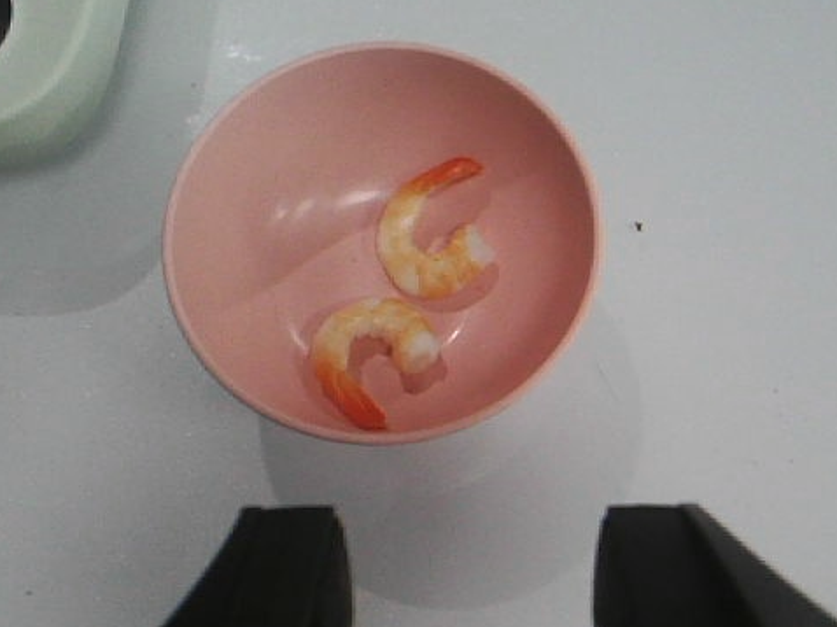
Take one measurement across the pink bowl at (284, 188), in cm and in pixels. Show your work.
Physical span ≈ 13.2 cm
Edges: (165, 243), (599, 243)
Apparent span = 599 - 165 = 434 px
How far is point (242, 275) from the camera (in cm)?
29.4
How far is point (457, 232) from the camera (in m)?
0.314
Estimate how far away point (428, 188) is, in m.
0.317
